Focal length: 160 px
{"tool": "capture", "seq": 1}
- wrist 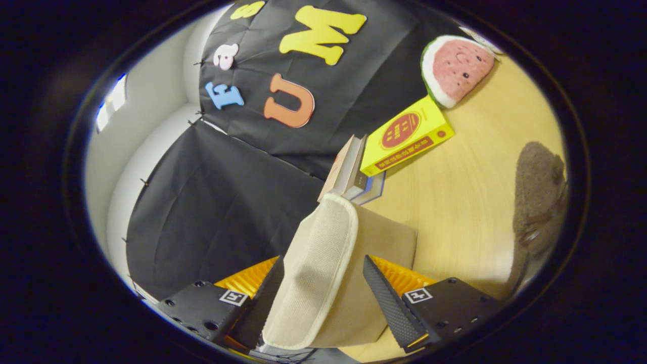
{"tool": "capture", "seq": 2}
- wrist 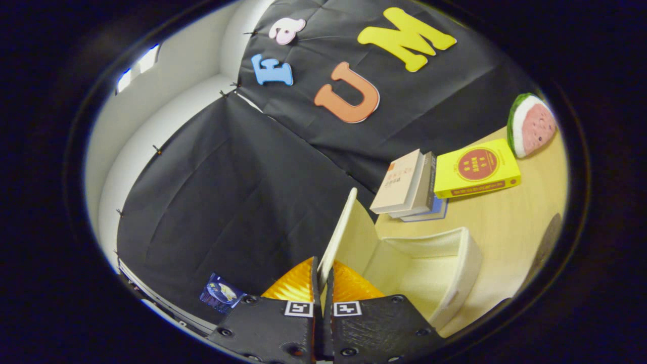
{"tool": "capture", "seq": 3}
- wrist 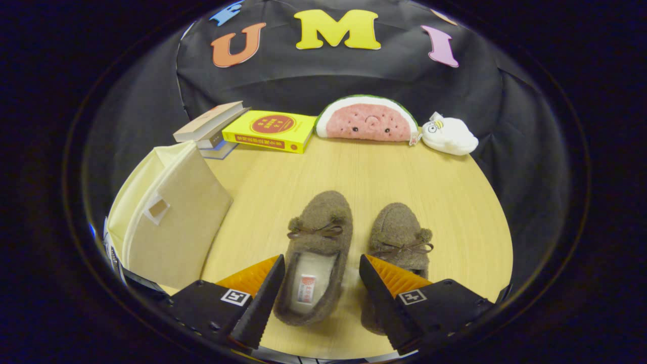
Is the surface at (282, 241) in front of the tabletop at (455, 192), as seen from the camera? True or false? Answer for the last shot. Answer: true
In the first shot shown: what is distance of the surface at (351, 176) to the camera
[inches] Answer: approx. 19.1 inches
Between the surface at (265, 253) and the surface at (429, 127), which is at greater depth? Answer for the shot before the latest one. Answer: the surface at (265, 253)
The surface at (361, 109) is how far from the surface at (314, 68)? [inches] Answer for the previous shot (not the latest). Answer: approx. 15.0 inches
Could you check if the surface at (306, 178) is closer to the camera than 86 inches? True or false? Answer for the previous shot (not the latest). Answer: true
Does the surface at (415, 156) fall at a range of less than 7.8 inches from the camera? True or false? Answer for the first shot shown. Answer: false
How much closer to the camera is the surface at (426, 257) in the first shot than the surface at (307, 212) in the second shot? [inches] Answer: 32.8 inches
